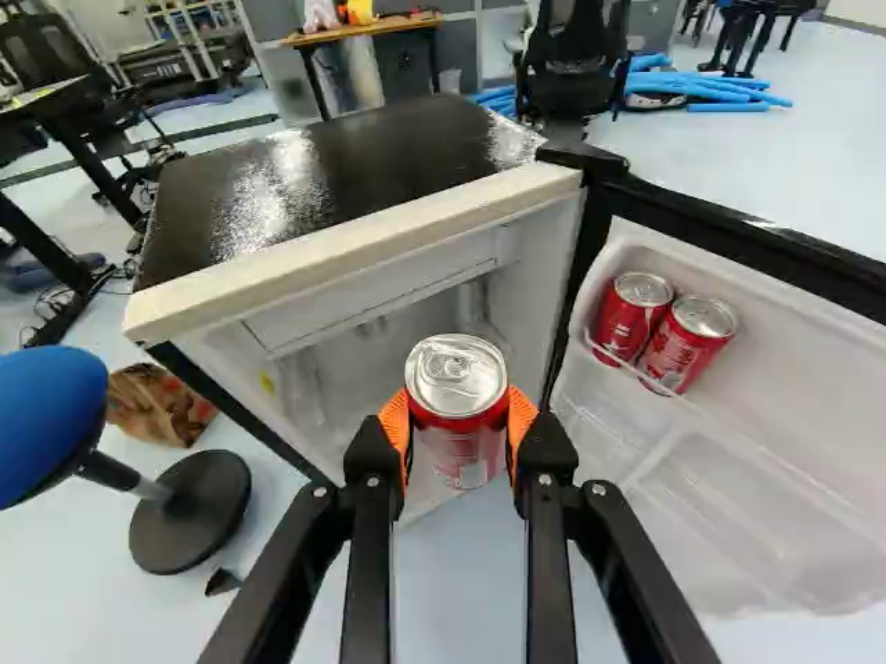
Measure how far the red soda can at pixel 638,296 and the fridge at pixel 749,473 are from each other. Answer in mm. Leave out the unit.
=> 231
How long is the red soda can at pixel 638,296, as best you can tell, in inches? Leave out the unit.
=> 3.5
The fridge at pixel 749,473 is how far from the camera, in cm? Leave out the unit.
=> 35.0
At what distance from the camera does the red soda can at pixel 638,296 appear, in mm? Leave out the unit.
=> 324
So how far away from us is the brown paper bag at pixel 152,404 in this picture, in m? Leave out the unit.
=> 0.938
